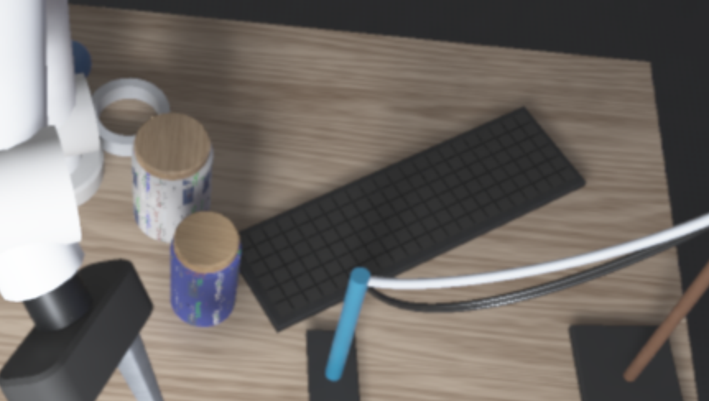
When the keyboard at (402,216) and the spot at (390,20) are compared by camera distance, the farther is the spot at (390,20).
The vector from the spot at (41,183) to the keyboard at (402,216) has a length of 2 feet.
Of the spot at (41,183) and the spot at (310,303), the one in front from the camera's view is the spot at (41,183).
